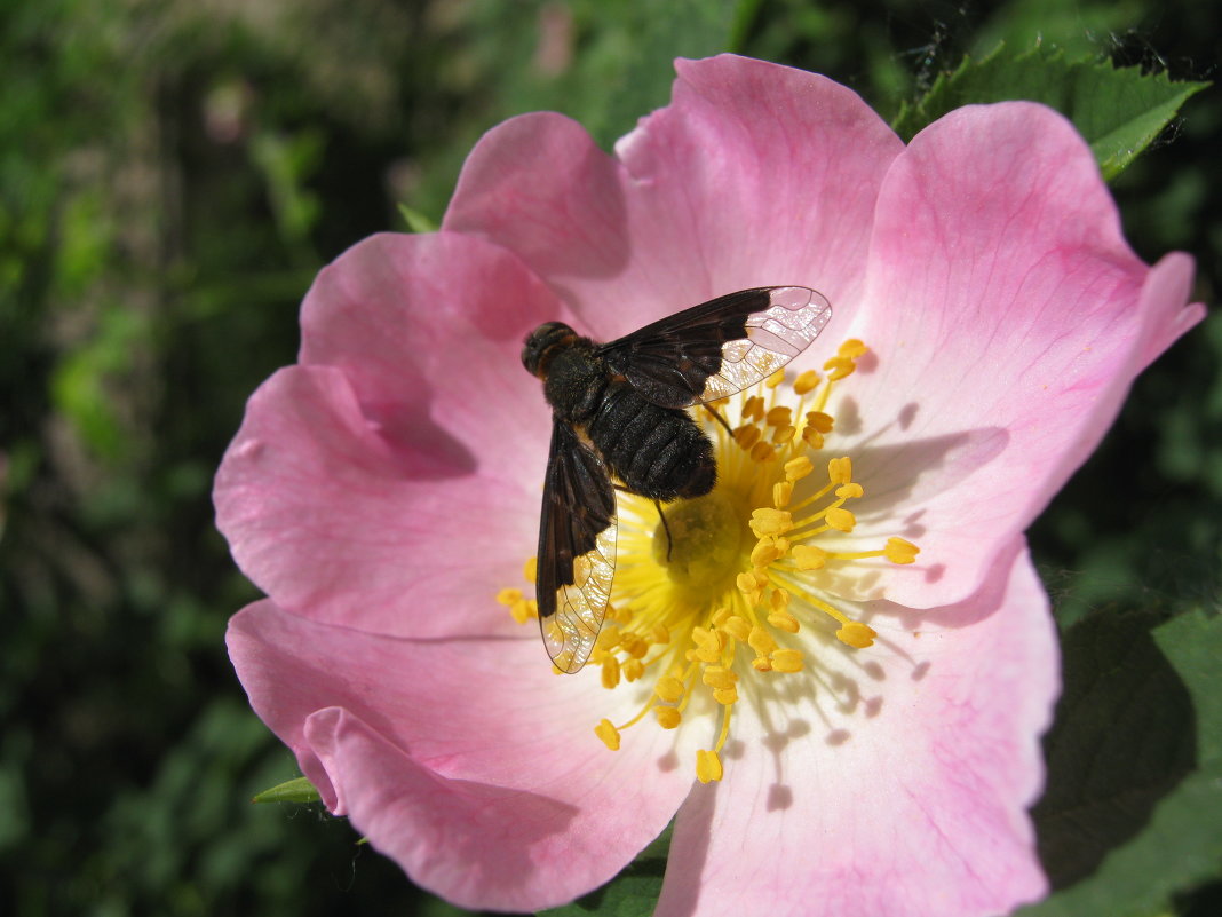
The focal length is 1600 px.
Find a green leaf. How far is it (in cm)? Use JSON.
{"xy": [1065, 91], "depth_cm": 7.1}
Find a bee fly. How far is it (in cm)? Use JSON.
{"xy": [640, 433], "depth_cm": 7.3}
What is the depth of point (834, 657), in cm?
7.1
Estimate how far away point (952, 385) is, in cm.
6.9
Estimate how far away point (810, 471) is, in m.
0.07
